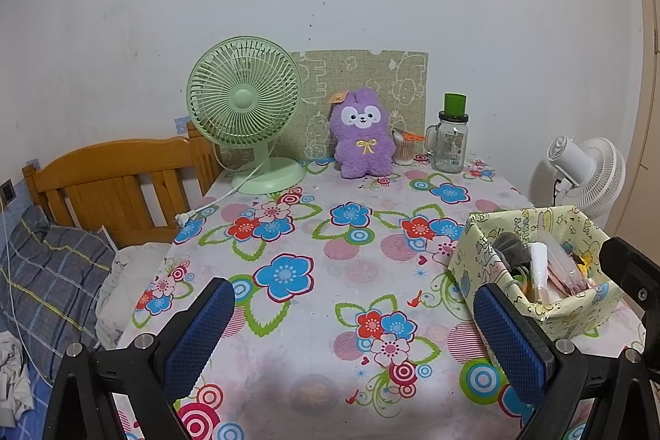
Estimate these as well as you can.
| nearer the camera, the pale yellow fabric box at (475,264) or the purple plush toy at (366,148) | the pale yellow fabric box |
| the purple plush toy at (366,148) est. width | 0.12 metres |
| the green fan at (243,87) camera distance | 0.45 metres |
